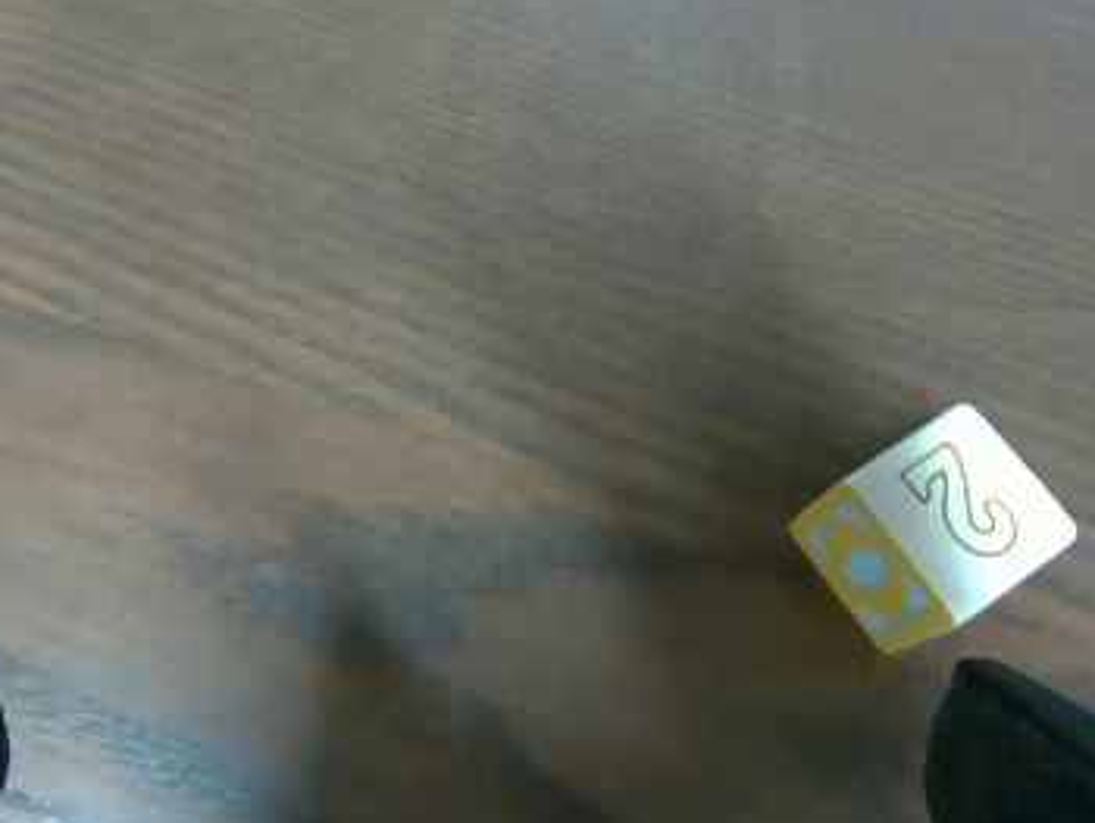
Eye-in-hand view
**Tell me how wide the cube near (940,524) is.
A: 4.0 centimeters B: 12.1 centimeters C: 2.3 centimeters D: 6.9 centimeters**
A

